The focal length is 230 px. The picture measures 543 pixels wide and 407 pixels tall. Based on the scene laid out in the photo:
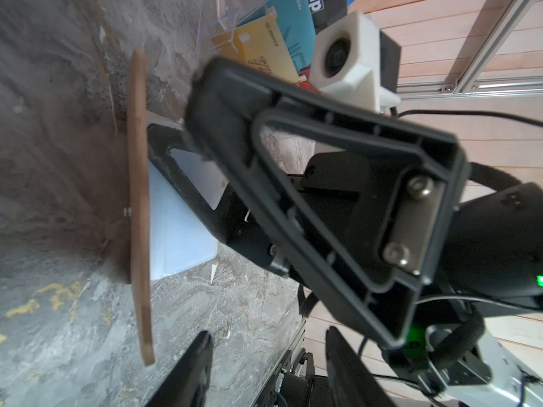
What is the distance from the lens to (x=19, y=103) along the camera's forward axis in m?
0.09

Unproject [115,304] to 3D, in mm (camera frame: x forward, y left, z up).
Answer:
(134, 94, -57)

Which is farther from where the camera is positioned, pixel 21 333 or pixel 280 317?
pixel 280 317

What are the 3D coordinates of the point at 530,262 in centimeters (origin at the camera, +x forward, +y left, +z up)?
(11.5, -12.8, -2.7)

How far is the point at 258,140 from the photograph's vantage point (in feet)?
0.17

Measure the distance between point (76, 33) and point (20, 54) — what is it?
0.087 feet

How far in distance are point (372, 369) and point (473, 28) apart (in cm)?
90.1

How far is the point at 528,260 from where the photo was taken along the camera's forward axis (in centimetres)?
11.6

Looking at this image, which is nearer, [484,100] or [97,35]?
[97,35]

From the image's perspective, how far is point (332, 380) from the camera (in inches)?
3.23

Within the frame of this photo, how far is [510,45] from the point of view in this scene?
57.0 cm

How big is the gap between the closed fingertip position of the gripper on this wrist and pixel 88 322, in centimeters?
10.1

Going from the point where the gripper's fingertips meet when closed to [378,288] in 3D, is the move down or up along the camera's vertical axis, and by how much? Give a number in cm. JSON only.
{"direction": "up", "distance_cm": 3.2}

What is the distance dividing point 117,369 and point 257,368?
0.976 feet

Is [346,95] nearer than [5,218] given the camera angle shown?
No

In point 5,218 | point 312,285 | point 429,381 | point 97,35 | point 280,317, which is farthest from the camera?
point 280,317

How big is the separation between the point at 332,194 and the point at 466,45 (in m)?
0.75

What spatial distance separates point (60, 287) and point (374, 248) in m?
0.14

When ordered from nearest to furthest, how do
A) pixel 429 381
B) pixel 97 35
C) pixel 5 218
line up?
1. pixel 5 218
2. pixel 97 35
3. pixel 429 381

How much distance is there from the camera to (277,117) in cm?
5.3

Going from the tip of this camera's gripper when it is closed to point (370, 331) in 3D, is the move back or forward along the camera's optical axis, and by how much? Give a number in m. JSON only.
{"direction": "back", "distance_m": 0.028}

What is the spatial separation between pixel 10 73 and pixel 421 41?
0.77 meters

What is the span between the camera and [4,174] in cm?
8.7

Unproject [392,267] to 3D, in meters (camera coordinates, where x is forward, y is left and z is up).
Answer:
(0.065, -0.034, -0.017)

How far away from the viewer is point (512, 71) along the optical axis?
0.64 m

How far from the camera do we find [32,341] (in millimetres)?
99

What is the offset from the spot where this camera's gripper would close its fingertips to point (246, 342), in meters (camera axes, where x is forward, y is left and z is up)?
(0.232, 0.033, -0.134)
